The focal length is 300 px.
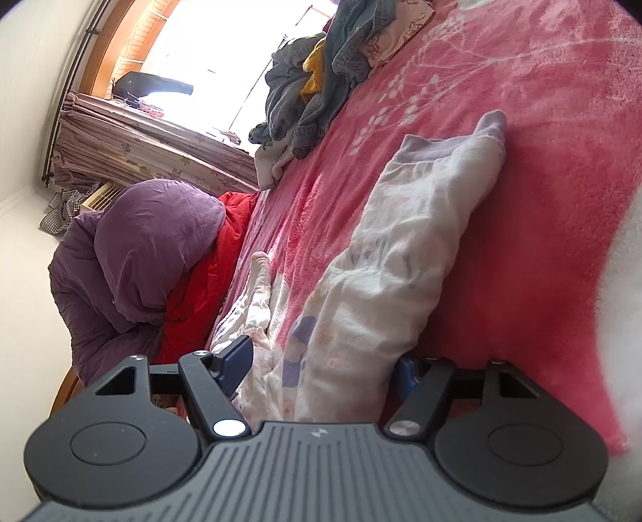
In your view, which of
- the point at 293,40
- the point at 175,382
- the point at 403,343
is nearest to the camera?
the point at 175,382

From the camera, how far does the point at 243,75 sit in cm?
281.9

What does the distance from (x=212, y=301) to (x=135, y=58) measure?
3.390 m

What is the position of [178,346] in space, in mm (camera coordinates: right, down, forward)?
(-388, 210, 756)

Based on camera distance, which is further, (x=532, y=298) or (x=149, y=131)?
(x=149, y=131)

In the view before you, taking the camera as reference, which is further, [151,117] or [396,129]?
[151,117]

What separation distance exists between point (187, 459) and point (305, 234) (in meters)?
0.301

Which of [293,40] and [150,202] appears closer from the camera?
[293,40]

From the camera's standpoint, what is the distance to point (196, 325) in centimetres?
72.7

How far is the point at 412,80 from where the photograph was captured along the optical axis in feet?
0.798

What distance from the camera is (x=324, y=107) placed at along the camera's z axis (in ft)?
1.534

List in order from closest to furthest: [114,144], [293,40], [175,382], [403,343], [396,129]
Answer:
[175,382], [403,343], [396,129], [293,40], [114,144]

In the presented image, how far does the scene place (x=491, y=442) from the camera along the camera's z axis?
4.7 cm

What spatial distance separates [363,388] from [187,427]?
0.285 feet

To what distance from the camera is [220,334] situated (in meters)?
0.418

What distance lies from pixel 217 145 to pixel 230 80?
58.77 inches

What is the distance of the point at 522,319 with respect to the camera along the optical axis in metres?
0.088

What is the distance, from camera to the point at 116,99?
1.952 m

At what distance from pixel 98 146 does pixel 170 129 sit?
0.699m

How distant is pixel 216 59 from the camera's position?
2672 mm

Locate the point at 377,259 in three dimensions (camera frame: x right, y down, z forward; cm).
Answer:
(2.8, -0.6, 13.9)

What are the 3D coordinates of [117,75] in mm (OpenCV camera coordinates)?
(-2118, -2080, 2122)

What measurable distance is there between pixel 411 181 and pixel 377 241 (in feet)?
0.127
